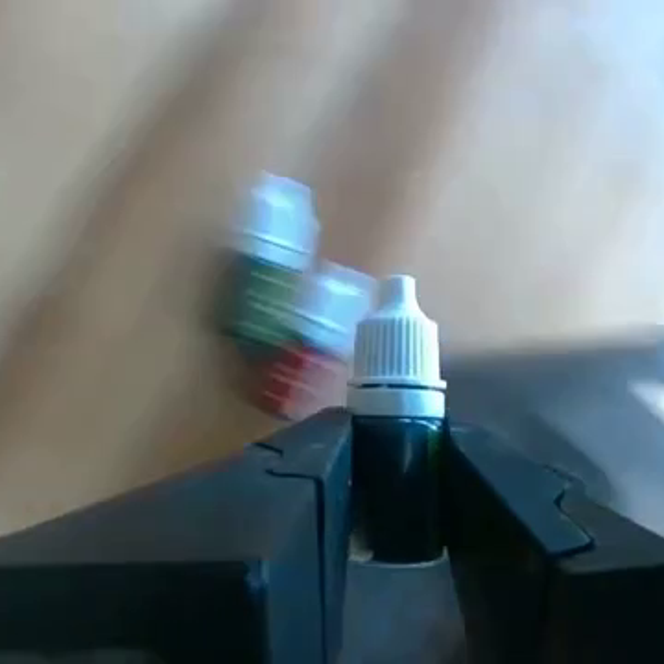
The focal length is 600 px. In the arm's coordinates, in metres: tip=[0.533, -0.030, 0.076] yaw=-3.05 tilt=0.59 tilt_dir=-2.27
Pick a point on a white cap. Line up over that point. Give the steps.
White cap: at (395, 386)
Spot straight below the gripper: (285, 407)
Offset right in the image ≈ -0.009 m (measured in the arm's xy plane; from this camera angle, the point appears right of the landing spot)
Offset up in the image ≈ 0.010 m
Image right, in the arm's axes = (cos(yaw), sin(yaw)) = (cos(-3.05), sin(-3.05)) = (-0.996, -0.091)
Image up, in the arm's axes = (-sin(yaw), cos(yaw)) = (0.091, -0.996)
Move = offset right × image right + offset up × image up = -0.009 × (-0.996, -0.091) + 0.010 × (0.091, -0.996) = (0.010, -0.009) m
New position = tip + move = (0.533, -0.030) + (0.010, -0.009) = (0.543, -0.039) m
Length of the move = √(0.010² + (-0.009)²) = 0.013 m
Lined up before moving (within 0.02 m)? 0.013 < 0.02, so yes
